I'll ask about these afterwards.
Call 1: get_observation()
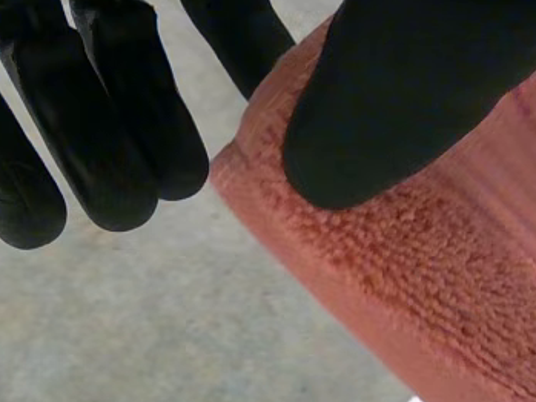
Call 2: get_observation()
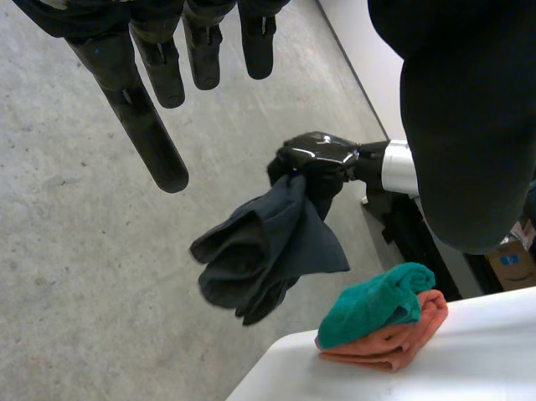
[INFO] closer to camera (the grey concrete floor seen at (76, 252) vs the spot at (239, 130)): the grey concrete floor seen at (76, 252)
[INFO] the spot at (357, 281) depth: 138.2 cm
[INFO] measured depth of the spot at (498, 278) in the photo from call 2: 157.8 cm
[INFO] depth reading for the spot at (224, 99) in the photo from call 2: 115.4 cm
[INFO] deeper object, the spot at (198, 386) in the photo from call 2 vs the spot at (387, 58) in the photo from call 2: the spot at (387, 58) in the photo from call 2
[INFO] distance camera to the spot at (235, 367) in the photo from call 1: 69.9 cm
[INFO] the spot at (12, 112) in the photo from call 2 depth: 61.9 cm
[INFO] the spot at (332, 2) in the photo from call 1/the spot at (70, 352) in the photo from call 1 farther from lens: the spot at (332, 2) in the photo from call 1
